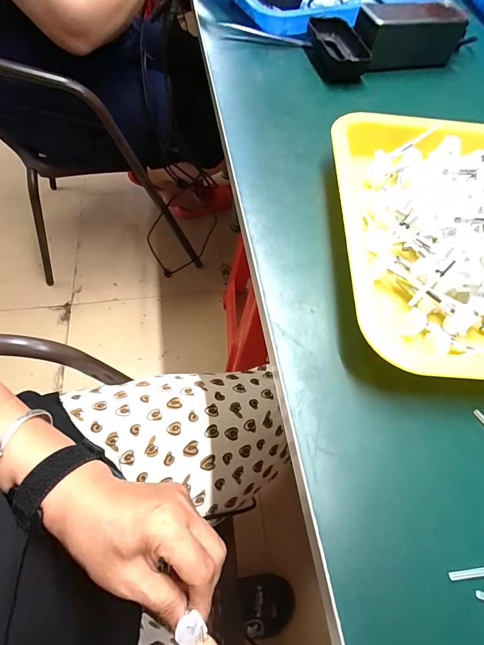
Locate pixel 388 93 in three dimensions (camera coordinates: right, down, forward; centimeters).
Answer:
(18.3, -28.7, 41.7)

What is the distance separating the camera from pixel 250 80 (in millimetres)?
406

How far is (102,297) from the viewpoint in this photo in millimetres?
1095

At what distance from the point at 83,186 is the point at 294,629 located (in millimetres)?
1555

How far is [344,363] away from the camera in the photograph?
0.226 metres

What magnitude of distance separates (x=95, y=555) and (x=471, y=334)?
0.300m

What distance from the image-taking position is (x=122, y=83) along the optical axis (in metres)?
0.759

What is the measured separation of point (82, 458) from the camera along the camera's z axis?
26.6 centimetres

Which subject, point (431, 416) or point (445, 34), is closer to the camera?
point (431, 416)

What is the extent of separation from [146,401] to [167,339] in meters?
0.630

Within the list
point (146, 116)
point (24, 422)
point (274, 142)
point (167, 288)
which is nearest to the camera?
point (24, 422)

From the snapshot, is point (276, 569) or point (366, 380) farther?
point (276, 569)

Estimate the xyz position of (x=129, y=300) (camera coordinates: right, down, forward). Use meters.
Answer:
(-0.371, -0.074, 1.094)

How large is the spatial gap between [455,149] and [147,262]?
1.015 metres

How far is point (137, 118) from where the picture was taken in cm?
84.0

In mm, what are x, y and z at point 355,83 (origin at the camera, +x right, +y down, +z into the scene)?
(138, -290, 405)

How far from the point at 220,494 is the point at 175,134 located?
831 mm

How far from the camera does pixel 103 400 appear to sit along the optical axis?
0.416 metres

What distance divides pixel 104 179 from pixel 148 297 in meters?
0.583

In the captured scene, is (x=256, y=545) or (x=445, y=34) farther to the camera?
(x=256, y=545)

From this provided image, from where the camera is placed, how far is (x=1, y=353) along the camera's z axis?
0.351 metres

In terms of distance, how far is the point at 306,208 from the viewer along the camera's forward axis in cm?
29.8

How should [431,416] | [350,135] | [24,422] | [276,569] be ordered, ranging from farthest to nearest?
[276,569] → [350,135] → [24,422] → [431,416]
